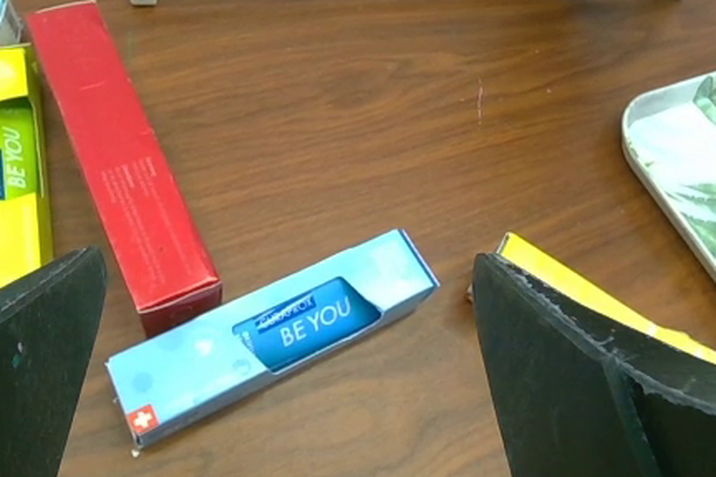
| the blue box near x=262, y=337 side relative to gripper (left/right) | left |
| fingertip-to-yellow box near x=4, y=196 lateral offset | 0.149m to the left |
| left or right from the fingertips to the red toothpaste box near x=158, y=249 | left |
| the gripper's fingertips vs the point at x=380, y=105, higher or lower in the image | lower |
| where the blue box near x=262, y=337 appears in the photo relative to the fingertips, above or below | below |
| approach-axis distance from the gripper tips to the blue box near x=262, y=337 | 0.061m |
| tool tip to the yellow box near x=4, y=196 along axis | 0.120m |
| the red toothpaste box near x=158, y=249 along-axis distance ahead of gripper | 0.089m |
